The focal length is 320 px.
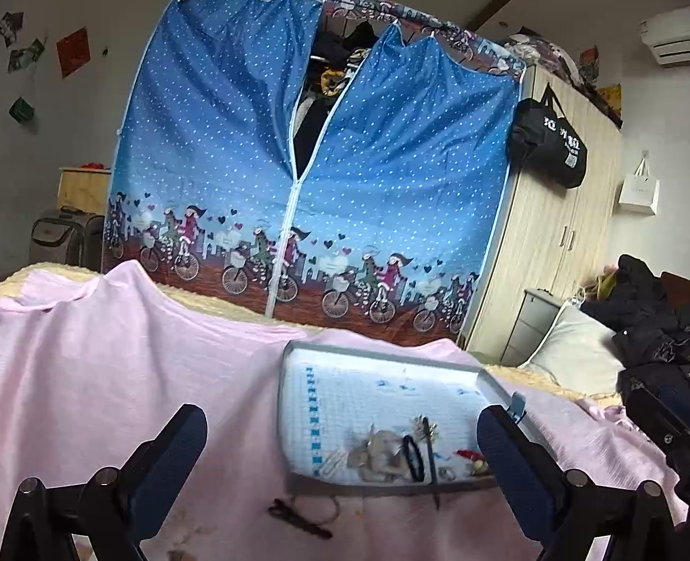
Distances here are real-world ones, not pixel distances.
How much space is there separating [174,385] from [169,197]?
3.026ft

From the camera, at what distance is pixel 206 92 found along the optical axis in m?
0.951

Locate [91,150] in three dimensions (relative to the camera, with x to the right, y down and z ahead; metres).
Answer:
(-1.792, -1.002, 1.635)

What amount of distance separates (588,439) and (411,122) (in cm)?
108.1

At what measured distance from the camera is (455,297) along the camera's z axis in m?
1.216

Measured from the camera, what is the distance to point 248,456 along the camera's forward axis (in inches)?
10.33

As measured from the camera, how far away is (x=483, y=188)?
3.618 feet

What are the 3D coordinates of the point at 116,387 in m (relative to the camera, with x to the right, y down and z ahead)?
(-0.241, 0.106, 0.261)

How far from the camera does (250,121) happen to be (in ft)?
3.246

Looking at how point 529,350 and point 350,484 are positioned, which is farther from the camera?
point 529,350

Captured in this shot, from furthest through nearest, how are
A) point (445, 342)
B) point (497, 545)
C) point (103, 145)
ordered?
point (103, 145), point (445, 342), point (497, 545)

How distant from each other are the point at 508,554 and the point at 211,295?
1133 mm

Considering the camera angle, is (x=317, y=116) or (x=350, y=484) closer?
(x=350, y=484)

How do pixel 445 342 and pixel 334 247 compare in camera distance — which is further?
pixel 334 247

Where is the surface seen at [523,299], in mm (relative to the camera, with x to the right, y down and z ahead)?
(796, 66, 1278)

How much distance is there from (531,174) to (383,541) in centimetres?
140.3

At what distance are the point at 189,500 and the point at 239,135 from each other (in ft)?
3.563

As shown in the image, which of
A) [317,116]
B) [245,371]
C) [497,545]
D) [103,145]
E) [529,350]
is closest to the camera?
[497,545]

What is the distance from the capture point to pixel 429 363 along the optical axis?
20.09 inches

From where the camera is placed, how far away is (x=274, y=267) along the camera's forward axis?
42.87 inches

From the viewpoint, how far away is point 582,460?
32.3 centimetres

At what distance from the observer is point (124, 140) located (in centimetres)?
94.7

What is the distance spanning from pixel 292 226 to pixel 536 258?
103.6 cm
